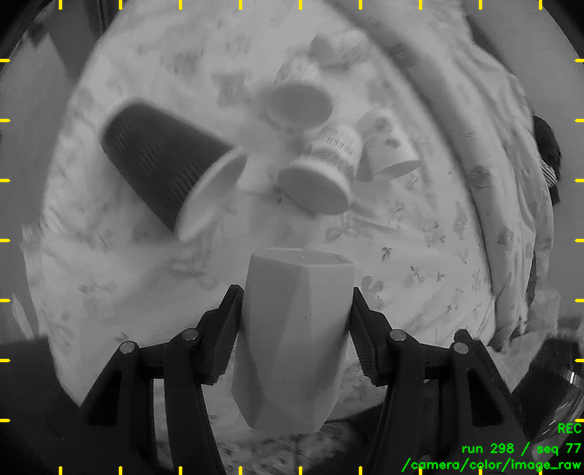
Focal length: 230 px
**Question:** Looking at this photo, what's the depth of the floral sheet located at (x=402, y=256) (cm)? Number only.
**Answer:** 28.6

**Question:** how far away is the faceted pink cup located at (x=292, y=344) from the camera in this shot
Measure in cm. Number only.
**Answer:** 9.3

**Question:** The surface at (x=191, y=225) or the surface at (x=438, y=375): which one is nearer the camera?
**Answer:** surface at (x=438, y=375)

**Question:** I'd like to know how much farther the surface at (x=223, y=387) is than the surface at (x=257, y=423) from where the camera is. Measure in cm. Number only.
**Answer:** 9.0

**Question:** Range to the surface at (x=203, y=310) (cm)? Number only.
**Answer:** 18.7

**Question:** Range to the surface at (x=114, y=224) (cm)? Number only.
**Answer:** 16.2

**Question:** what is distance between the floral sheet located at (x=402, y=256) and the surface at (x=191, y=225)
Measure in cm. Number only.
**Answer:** 26.3

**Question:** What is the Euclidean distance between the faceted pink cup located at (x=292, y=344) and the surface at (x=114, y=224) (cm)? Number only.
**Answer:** 19.0

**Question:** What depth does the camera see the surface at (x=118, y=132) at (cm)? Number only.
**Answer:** 12.0

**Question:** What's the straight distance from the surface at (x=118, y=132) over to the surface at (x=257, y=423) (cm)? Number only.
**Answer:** 21.8

